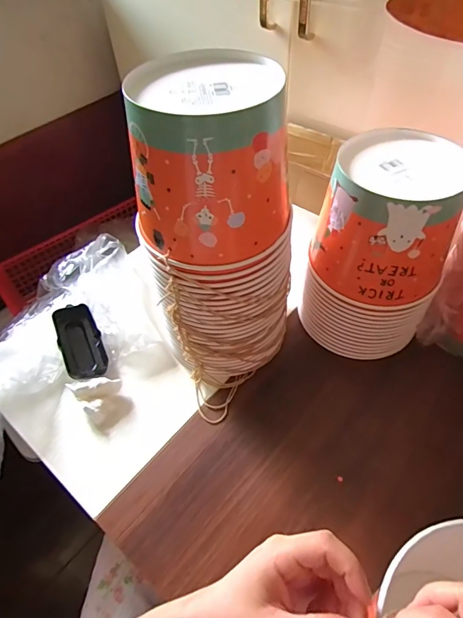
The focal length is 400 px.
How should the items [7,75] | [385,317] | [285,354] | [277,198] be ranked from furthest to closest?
[7,75] > [285,354] > [385,317] > [277,198]

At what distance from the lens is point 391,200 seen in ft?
1.221

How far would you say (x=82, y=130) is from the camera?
1129 mm

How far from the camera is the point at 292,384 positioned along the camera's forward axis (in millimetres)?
515

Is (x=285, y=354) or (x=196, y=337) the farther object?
(x=285, y=354)

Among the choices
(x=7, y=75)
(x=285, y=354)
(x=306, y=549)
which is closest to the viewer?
(x=306, y=549)

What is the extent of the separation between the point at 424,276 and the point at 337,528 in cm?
27.5

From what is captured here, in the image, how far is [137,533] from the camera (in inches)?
16.42

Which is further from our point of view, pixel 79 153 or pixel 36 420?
pixel 79 153

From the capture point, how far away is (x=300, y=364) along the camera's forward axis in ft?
1.744

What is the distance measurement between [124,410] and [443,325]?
0.403 m

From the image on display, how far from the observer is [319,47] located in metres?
0.569

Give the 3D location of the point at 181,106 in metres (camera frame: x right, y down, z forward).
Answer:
(-0.040, -0.160, 0.321)

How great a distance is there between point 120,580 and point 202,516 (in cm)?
16.4

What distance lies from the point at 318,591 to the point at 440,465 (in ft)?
0.763

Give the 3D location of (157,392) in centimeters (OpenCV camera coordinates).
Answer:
(-9.5, 10.7, 51.9)

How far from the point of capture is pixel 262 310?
1.487 ft

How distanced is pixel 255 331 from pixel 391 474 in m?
0.215

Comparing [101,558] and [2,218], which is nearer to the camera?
[101,558]

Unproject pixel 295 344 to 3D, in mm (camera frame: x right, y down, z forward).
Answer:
(87, 49, 549)

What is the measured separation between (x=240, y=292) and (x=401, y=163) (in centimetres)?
21.6

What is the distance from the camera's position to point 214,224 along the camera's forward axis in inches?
13.69

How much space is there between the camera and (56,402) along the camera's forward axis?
1.671 ft
